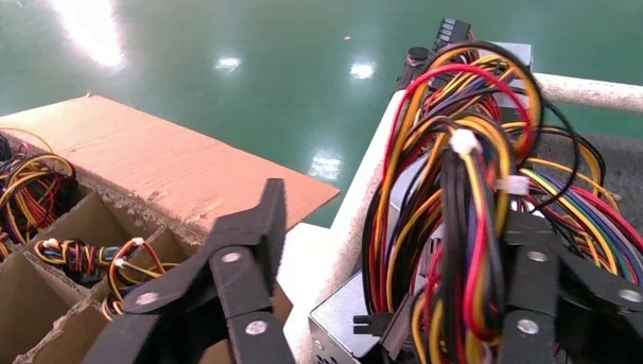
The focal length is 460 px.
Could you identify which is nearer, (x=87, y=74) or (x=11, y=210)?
(x=11, y=210)

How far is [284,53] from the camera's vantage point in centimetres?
66.3

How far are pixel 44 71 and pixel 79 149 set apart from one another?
0.910 ft

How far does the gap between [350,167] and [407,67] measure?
0.123 m

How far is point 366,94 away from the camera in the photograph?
57.5 centimetres

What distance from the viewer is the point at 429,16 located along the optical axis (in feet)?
2.373

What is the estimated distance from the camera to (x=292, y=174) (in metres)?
0.467

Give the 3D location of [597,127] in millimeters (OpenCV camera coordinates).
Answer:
(305, -60, 493)

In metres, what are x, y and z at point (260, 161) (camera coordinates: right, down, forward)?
(-0.063, -0.021, 0.485)

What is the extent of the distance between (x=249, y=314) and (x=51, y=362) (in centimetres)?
31.1

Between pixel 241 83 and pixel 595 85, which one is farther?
pixel 241 83

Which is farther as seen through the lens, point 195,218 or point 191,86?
point 191,86

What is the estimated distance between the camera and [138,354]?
0.087 metres

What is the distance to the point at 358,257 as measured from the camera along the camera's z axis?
339 mm

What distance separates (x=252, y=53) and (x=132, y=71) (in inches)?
6.58

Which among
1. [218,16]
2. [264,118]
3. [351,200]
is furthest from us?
[218,16]

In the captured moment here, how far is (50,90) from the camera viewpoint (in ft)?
2.086

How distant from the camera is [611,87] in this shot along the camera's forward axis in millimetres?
440

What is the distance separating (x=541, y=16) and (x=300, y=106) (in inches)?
16.64

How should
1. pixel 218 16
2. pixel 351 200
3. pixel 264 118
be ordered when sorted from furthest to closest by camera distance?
pixel 218 16 > pixel 264 118 > pixel 351 200

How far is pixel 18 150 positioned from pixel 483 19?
635mm

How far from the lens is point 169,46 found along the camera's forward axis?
70.3 centimetres

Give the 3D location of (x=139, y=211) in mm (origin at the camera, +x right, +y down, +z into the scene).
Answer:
(-158, 26, 410)
